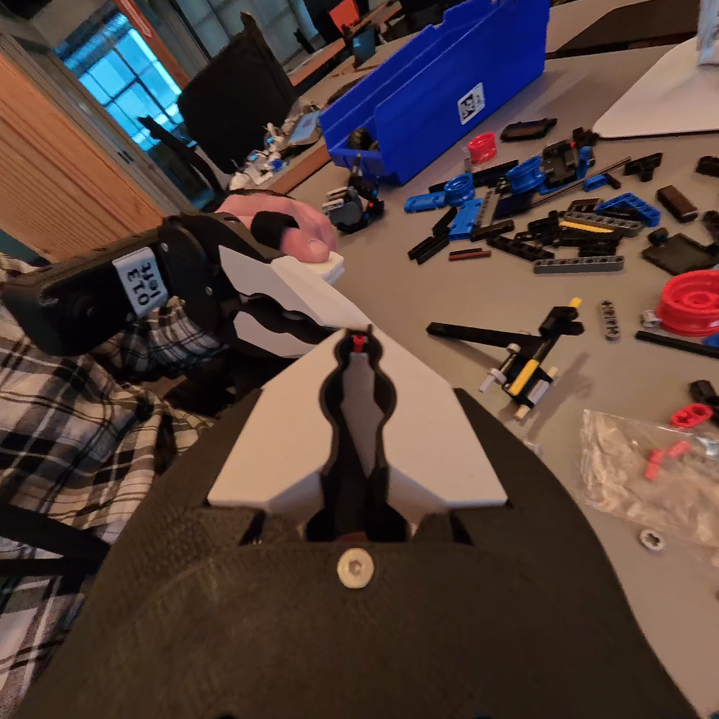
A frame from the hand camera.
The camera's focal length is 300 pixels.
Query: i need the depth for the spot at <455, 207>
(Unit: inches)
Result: 13
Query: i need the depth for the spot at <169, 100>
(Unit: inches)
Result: 182
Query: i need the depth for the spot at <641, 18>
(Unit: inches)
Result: 16
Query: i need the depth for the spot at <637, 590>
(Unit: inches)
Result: 5
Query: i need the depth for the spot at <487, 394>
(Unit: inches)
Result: 8
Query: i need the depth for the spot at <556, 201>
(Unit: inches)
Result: 11
